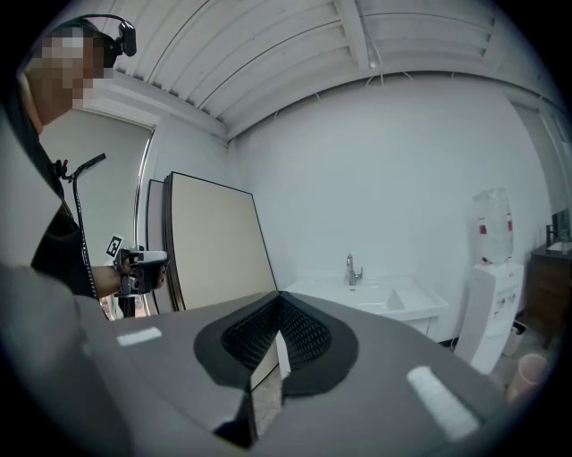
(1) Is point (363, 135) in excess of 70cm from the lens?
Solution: yes
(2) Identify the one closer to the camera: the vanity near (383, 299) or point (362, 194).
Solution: the vanity near (383, 299)
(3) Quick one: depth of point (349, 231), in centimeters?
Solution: 107.1cm
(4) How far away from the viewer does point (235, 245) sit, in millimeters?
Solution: 1151mm
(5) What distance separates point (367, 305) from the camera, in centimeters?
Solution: 64.3cm
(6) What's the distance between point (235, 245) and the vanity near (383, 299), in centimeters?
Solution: 118.4cm
